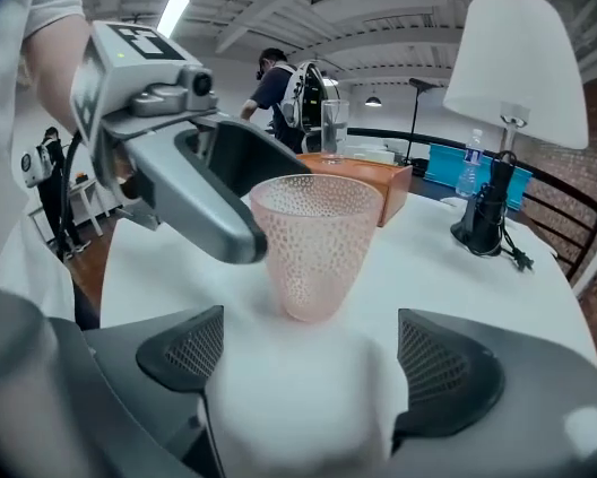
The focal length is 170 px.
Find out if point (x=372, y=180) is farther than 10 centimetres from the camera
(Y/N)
Y
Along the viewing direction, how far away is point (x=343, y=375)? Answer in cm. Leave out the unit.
9.6
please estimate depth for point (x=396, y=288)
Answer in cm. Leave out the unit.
15.4
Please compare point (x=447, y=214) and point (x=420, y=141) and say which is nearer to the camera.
point (x=447, y=214)
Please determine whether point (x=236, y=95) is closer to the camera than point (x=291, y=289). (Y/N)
N
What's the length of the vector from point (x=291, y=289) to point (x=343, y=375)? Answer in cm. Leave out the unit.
6.9
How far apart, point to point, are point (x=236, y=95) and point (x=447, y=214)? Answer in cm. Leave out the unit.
435.0
